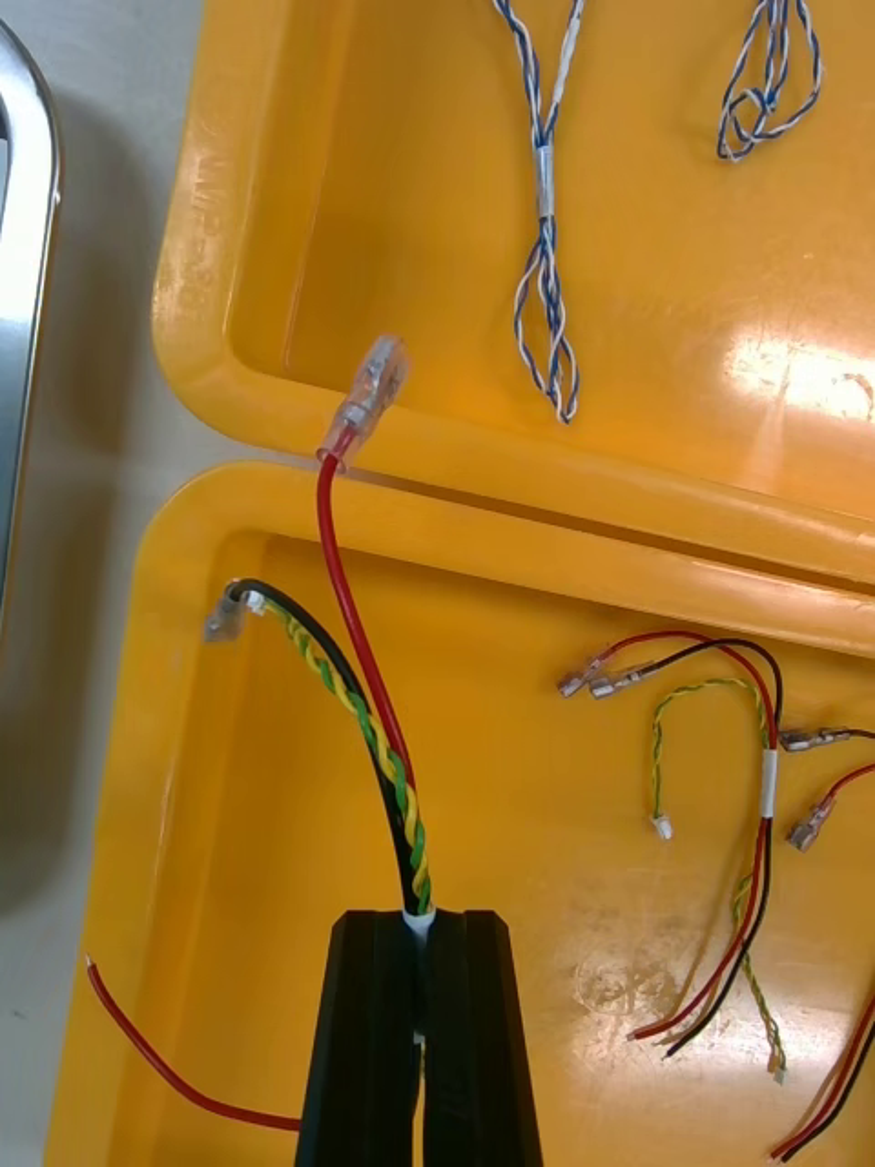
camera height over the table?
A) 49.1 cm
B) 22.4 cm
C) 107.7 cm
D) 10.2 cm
B)
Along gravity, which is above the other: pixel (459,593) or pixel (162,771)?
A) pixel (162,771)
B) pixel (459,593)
A)
